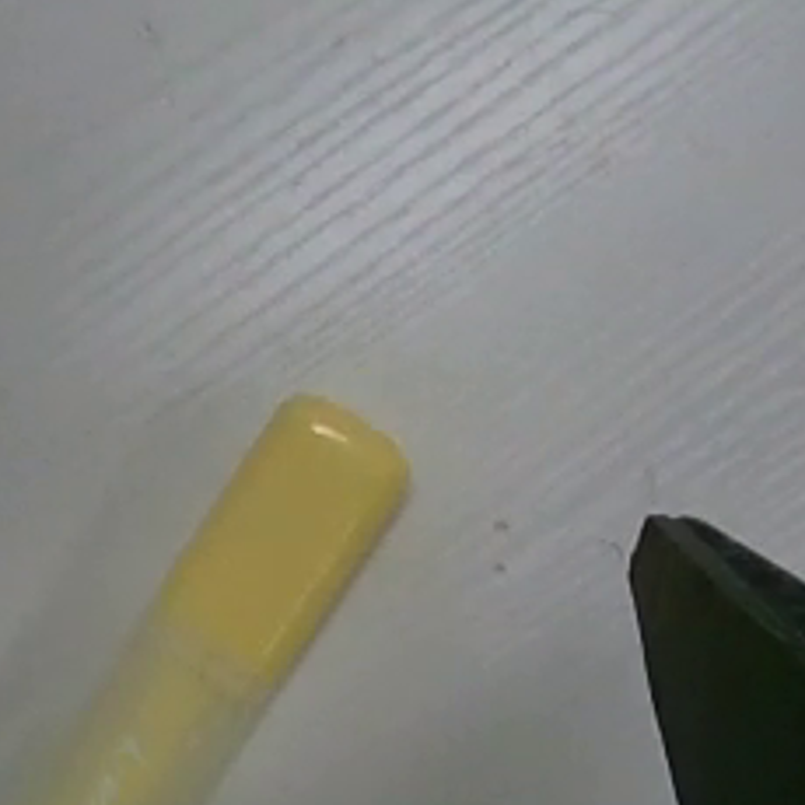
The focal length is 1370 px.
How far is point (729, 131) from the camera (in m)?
0.23
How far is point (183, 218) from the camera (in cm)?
23.0
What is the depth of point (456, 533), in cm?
22.5
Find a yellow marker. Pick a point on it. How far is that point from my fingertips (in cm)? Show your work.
Where the fingertips would meet: pixel (270, 543), depth ≈ 14.9 cm
Yellow marker: pixel (194, 708), depth ≈ 21.2 cm
Ahead = object depth − fingertip depth = 21.2 − 14.9 = 6.3 cm
Right of the fingertips ≈ -1.4 cm
Down from the fingertips ≈ 3.2 cm
Total distance = √(ahead² + right² + down²) = √(6.3² + (-1.4)² + 3.2²) = 7.2 cm
